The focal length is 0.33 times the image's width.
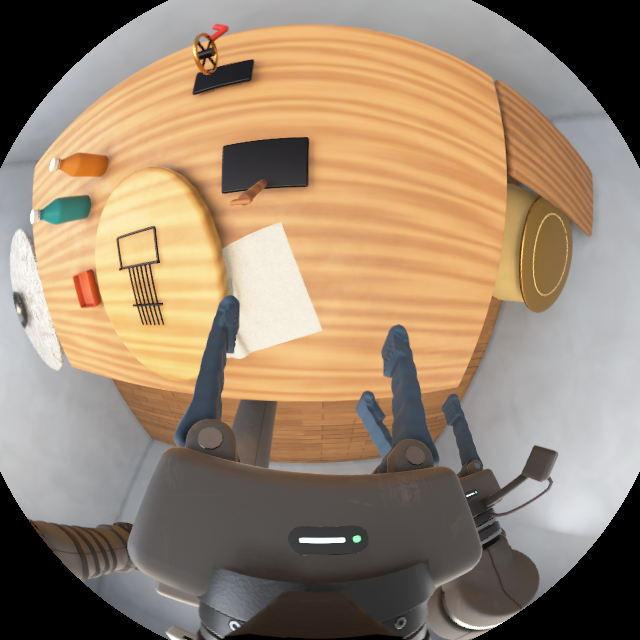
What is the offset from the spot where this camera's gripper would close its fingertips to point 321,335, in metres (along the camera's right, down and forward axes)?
(0.008, 0.028, 0.288)

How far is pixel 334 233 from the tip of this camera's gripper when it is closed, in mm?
257

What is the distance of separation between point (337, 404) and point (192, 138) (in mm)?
1720

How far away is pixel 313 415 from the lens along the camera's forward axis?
1.64 m

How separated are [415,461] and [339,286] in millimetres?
374

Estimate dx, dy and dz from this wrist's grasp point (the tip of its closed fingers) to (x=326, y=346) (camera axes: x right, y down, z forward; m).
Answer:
(0.019, 0.054, 0.302)

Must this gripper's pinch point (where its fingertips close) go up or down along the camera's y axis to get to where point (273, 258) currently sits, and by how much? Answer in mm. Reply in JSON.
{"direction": "up", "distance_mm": 122}

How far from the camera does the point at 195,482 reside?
0.04m

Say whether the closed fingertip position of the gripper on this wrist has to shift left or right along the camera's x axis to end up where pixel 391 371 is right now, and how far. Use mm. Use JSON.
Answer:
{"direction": "right", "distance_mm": 58}

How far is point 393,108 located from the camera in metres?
0.25

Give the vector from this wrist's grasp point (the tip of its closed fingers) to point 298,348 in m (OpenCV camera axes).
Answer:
(-0.044, 0.059, 0.301)

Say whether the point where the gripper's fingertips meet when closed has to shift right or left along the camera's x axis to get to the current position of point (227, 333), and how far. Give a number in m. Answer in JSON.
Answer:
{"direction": "left", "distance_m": 0.057}

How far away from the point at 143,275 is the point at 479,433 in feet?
7.71

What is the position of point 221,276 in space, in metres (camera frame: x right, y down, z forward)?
(-0.182, -0.080, 0.360)

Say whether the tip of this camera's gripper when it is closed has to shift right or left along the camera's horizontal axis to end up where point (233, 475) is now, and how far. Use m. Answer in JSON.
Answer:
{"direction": "left", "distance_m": 0.018}

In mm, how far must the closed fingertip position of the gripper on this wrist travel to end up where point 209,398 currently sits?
111

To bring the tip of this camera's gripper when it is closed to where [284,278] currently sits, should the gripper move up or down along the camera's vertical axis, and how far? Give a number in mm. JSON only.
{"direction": "up", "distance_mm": 86}

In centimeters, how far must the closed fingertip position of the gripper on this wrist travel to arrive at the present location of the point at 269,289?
26.4

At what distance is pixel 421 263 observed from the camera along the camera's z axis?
40.0 cm

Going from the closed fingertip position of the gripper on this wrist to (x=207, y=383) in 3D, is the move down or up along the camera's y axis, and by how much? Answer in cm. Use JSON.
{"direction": "down", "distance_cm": 2.3}
